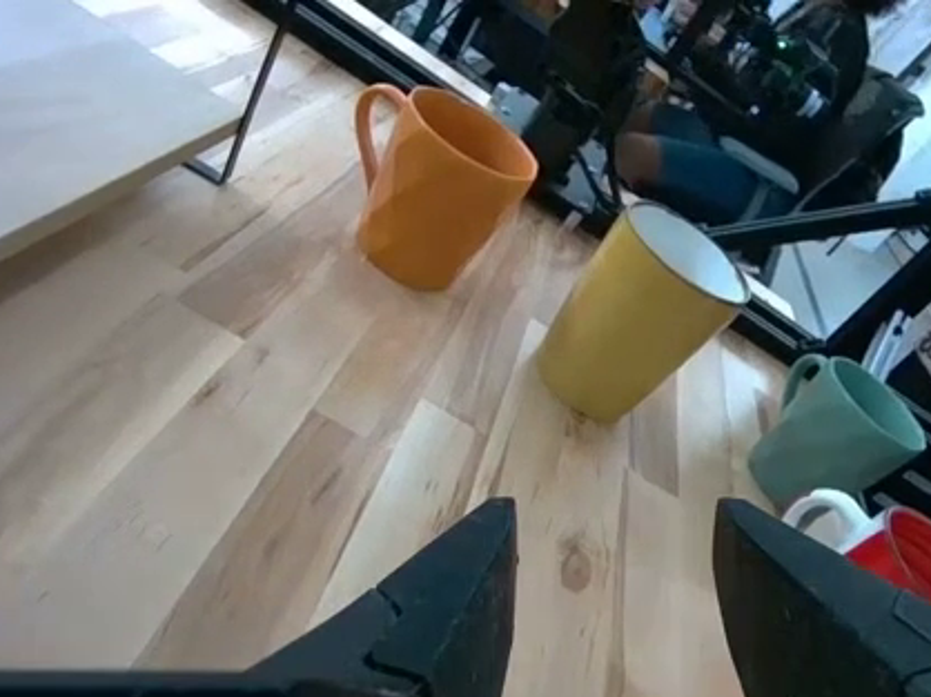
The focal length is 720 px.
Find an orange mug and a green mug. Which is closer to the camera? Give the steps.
Orange mug: at (453, 174), depth: about 40.8 cm
Green mug: at (849, 435), depth: about 48.9 cm
Depths: 40.8 < 48.9
Closer: orange mug
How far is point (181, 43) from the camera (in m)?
0.513
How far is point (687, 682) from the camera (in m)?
0.362
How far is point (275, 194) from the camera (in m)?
0.449
